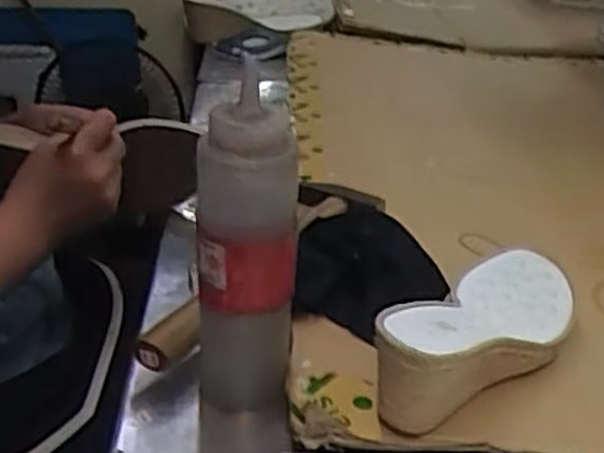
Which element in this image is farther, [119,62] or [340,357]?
[119,62]

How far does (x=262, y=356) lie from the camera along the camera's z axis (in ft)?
1.742

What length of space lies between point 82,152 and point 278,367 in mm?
244

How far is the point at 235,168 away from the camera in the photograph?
436mm

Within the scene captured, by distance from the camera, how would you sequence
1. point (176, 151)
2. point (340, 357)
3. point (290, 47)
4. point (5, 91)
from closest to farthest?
1. point (340, 357)
2. point (176, 151)
3. point (290, 47)
4. point (5, 91)

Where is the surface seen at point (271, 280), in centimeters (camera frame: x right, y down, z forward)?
(-1.8, 3.2, 48.2)

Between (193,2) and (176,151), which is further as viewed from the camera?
(193,2)

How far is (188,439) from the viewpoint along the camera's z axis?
1.635 feet

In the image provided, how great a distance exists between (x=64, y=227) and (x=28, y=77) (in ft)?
2.549

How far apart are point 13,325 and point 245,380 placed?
0.215 m

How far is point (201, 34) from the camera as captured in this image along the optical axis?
1274 mm

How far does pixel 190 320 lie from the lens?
0.549 meters

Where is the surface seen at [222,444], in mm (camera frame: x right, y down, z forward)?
(-48, 133, 496)

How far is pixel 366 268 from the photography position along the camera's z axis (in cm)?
59.7

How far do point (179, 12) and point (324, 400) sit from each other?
916mm

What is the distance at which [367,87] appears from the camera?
1.302 m

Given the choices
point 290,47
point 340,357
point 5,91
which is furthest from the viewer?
point 5,91

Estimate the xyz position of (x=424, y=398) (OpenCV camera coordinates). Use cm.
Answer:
(6.8, 9.6, 45.4)

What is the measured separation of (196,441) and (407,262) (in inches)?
7.84

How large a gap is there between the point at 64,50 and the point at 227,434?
951 mm

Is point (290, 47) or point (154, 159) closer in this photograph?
point (154, 159)

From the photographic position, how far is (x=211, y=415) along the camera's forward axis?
520 mm

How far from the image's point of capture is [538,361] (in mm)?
543
